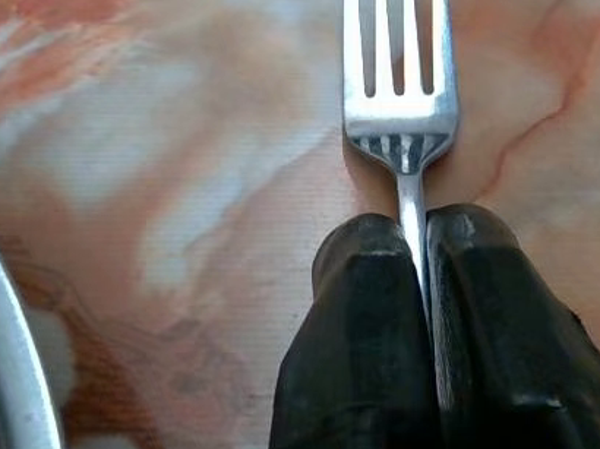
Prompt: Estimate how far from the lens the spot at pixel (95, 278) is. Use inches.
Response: It's 4.3 inches away.

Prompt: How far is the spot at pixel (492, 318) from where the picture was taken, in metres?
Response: It's roughly 0.069 metres from the lens.

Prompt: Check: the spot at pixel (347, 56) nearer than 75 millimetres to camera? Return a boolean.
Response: False

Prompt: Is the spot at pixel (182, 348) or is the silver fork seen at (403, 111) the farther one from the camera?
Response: The farther one is the silver fork seen at (403, 111).

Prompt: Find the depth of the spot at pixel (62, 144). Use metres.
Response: The camera is 0.126 metres from the spot at pixel (62, 144).

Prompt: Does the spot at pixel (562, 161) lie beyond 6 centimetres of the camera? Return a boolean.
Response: True

